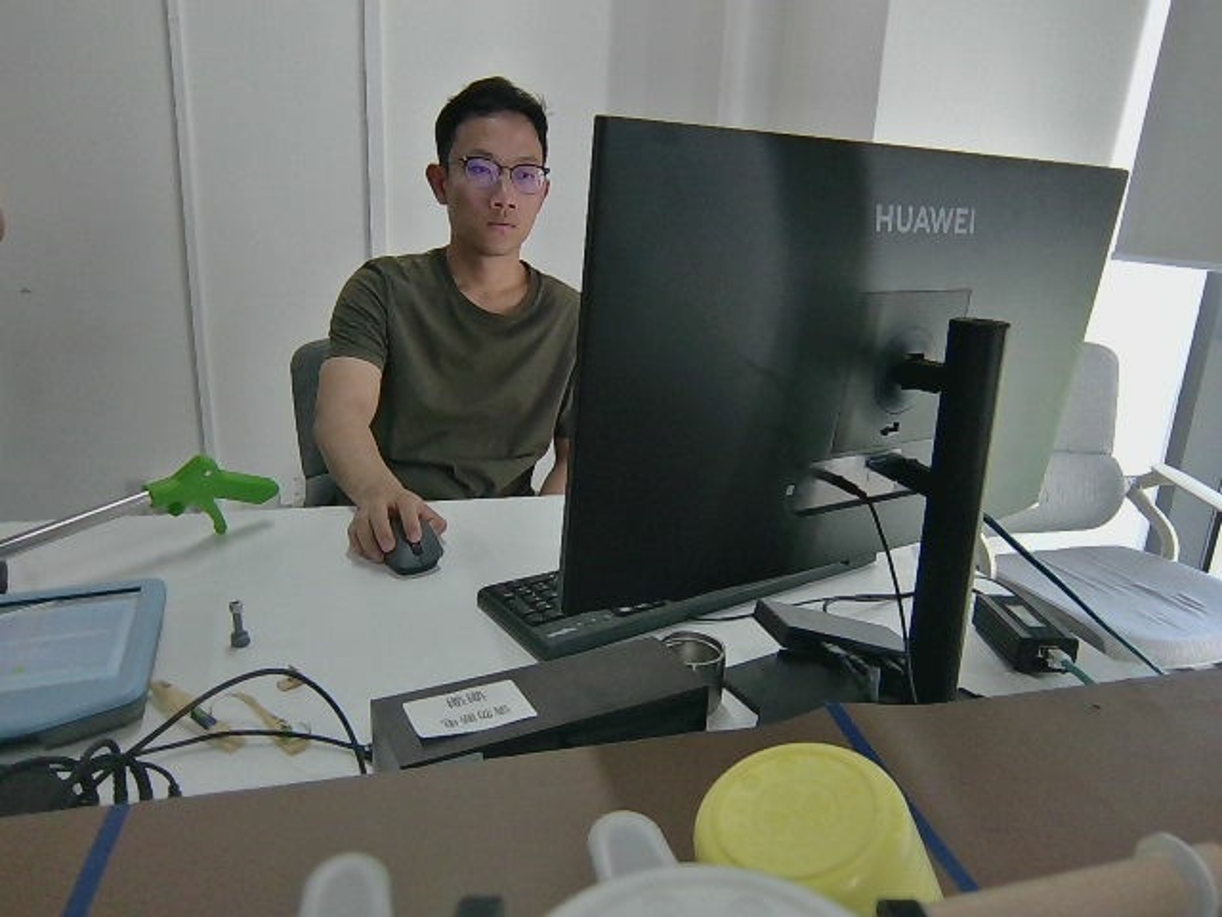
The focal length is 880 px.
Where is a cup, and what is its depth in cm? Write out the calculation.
Pixel: (808, 812)
Edges: (712, 785), (926, 856)
Size in pixels = sqrt((926 - 712)**2 + (856 - 785)**2) = 225 px
True size ~ 5.8 cm
Distance from the camera = focal length * true size / size in pixels = 880 * 5.8 / 225 = 22.7 cm
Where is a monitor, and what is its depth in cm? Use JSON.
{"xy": [766, 268], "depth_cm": 56.8}
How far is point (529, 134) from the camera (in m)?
1.363
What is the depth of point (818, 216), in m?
0.578
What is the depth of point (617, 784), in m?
0.477
